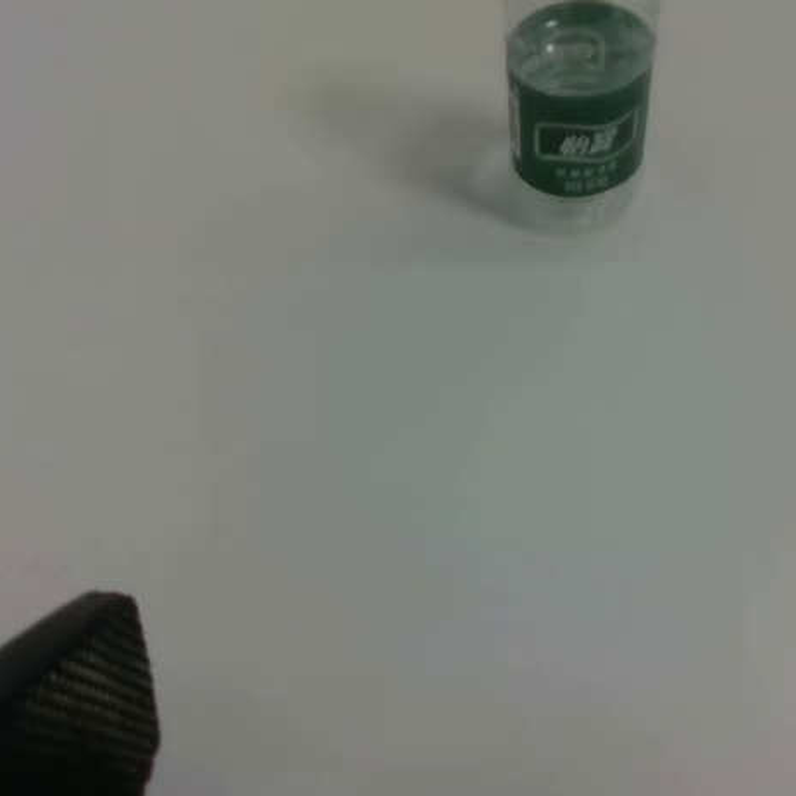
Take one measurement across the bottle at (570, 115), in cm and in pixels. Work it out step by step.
True size ≈ 5.6 cm
Edges: (510, 115), (646, 115)
Size in the image = 646 - 510 = 136 px
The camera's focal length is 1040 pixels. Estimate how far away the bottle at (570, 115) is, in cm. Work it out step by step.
Depth = focal length · true size / size in the image = 1040 · 5.6 / 136 = 42.8 cm
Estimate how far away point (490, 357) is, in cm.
42.7
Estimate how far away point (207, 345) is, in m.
0.431
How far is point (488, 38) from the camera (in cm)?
56.1
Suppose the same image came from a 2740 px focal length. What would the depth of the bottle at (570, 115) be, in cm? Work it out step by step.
Depth = focal length · true size / size in the image = 2740 · 5.6 / 136 = 112.8 cm
